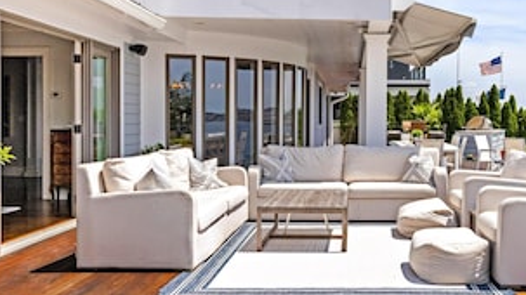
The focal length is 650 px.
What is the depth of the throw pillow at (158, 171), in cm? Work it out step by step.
Endpoints: (135, 187), (175, 187)
Real span ~ 33.5 cm
Span in the image = 175 - 135 = 40 px
Distance = focal length * real span / span in the image = 650 * 33.5 / 40 = 544.4 cm
